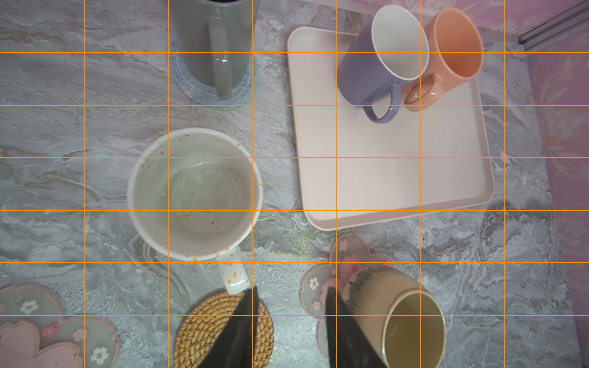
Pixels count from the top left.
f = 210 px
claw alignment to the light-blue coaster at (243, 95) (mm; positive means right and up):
(-60, 59)
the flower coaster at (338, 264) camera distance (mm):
286
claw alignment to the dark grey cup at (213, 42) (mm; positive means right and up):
(-58, 105)
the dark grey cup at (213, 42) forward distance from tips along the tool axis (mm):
127
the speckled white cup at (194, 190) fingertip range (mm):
177
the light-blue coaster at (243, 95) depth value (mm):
266
